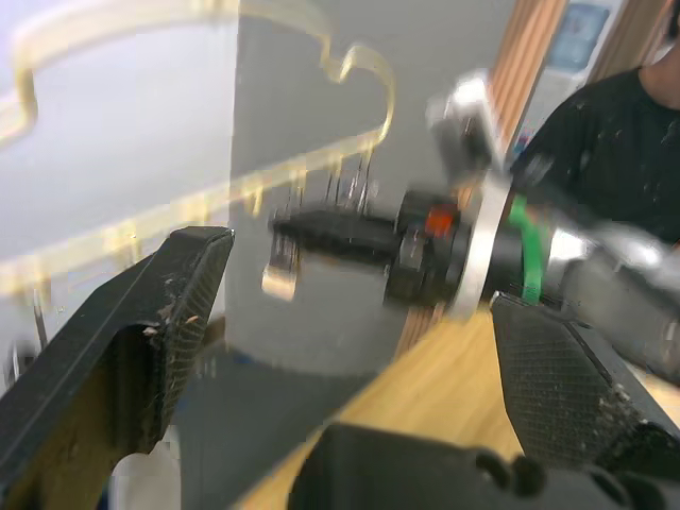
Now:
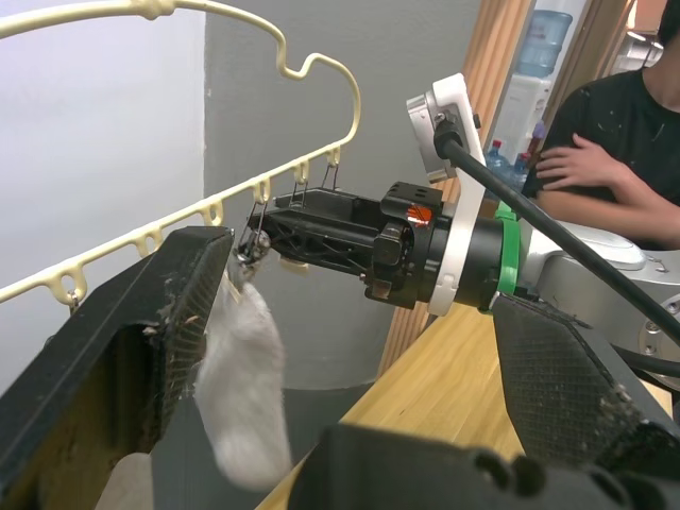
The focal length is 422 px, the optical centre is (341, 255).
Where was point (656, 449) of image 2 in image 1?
on the gripper
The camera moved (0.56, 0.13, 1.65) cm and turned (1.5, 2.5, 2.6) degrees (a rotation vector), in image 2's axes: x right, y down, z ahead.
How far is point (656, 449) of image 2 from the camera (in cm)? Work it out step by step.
Same point in image 1: it moves with the camera, so can't triangulate
Depth: about 6.1 cm
